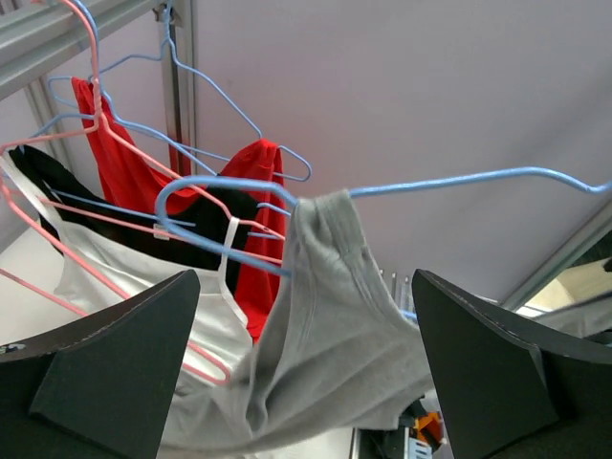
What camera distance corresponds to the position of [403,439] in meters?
0.603

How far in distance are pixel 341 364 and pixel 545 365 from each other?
19.8 cm

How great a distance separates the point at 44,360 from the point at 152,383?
0.046 m

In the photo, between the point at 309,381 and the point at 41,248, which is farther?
the point at 41,248

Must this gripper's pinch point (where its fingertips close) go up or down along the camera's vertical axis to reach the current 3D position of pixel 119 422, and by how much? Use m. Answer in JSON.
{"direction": "down", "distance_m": 0.027}

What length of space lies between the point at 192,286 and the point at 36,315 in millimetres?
656

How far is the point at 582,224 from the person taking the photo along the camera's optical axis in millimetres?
634

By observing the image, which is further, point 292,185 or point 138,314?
point 292,185

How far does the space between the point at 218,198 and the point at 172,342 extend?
0.891 feet

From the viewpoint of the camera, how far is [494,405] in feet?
0.272

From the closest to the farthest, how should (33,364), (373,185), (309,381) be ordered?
(33,364) < (309,381) < (373,185)

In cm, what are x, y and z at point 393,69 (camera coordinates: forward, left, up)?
(49.6, -11.3, 22.1)

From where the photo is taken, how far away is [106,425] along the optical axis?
0.082 meters

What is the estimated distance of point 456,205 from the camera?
2.143 ft

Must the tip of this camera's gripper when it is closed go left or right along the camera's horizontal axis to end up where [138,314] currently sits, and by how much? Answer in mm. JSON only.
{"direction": "left", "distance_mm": 43}

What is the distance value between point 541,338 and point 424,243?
68.4cm

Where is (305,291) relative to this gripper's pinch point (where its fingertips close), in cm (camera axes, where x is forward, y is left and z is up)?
(4.9, 0.0, -1.2)

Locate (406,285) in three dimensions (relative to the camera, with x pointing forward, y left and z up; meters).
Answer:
(0.822, -0.216, -0.109)

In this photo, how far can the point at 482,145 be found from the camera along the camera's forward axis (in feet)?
1.825

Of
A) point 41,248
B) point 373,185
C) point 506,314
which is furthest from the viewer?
point 41,248

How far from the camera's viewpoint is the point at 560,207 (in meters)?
0.618

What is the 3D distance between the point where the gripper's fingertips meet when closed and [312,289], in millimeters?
49

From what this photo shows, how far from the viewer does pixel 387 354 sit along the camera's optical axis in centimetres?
25.4

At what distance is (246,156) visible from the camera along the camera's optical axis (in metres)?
0.498

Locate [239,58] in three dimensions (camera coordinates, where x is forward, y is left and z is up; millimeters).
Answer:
(517, 96, 245)

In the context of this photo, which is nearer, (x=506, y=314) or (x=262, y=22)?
(x=506, y=314)

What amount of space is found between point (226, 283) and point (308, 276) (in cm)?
28.8
